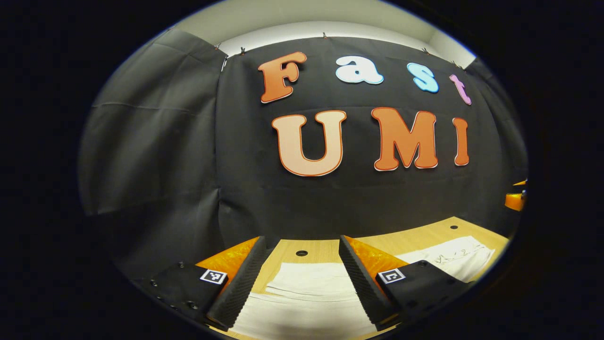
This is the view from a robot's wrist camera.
Query: How far off is point (361, 248) from whoever took this picture?
Result: 10.4 cm.
Query: How far off is point (250, 149) from whoever took this picture?
Result: 70.3 cm.
Query: How far off is point (281, 174) from whoever took this picture?
Result: 71.5 cm.
Query: How far off is point (310, 230) from whoever took this picture?
Result: 71.4 cm.
Query: How far off is point (177, 154) from whoever took this picture?
Result: 45.5 cm.
